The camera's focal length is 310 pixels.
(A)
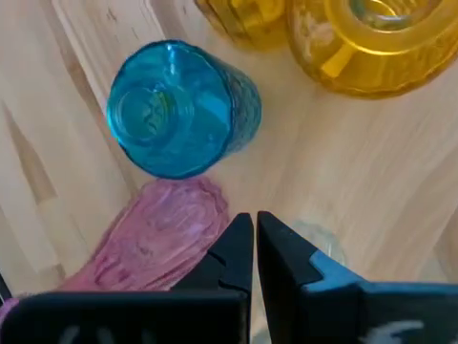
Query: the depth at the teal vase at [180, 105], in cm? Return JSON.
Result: {"result_cm": 12.8}
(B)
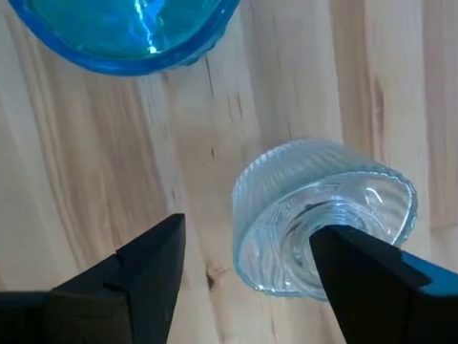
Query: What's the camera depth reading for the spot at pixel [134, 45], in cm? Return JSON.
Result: {"result_cm": 7.9}
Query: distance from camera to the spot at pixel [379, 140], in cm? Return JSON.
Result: {"result_cm": 16.3}
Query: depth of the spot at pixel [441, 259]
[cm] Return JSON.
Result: {"result_cm": 18.0}
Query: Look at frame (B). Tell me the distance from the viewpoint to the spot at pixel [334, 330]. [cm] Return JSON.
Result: {"result_cm": 19.5}
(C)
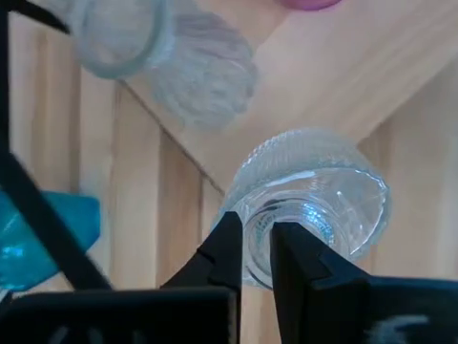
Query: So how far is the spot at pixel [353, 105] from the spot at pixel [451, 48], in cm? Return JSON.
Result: {"result_cm": 5.6}
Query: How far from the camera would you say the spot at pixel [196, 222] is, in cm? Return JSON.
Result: {"result_cm": 27.0}
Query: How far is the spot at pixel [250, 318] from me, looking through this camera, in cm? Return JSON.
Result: {"result_cm": 26.1}
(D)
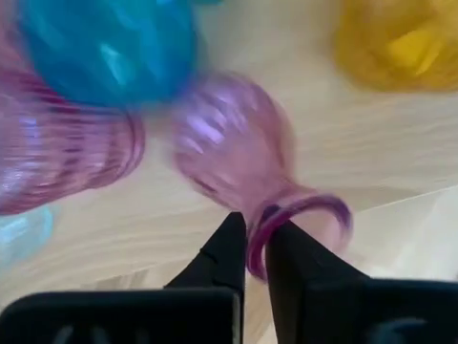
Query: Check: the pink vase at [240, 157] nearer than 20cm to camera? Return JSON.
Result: {"result": true}
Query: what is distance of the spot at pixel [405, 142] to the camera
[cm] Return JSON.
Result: {"result_cm": 17.8}
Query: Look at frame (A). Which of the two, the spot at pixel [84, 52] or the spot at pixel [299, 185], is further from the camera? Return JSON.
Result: {"result": "spot at pixel [84, 52]"}
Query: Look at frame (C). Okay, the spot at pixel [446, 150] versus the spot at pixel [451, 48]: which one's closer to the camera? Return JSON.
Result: {"result": "spot at pixel [451, 48]"}
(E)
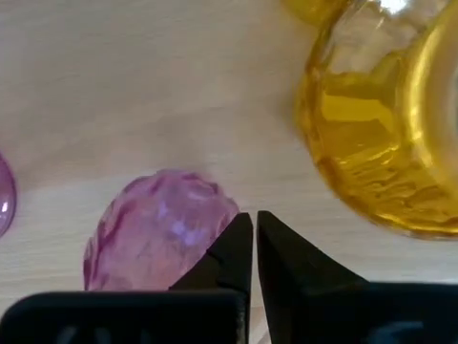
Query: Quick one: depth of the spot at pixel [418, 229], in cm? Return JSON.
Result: {"result_cm": 7.6}
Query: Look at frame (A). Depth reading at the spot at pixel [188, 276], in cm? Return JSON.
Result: {"result_cm": 6.3}
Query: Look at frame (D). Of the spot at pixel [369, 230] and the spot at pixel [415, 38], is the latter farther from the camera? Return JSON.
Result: {"result": false}
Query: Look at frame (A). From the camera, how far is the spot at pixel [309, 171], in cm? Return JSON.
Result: {"result_cm": 21.4}
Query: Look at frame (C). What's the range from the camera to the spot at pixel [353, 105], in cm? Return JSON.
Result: {"result_cm": 18.5}
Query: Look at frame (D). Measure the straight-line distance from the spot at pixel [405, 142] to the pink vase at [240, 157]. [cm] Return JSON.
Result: {"result_cm": 11.0}
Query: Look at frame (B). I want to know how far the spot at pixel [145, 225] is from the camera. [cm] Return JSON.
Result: {"result_cm": 17.8}
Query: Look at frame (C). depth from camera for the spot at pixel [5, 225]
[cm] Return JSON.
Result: {"result_cm": 21.8}
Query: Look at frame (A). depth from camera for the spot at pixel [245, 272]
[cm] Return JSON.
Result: {"result_cm": 6.4}
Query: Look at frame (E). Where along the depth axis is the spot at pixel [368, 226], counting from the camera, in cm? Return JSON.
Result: {"result_cm": 15.6}
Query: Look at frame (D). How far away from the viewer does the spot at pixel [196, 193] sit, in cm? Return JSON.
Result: {"result_cm": 19.9}
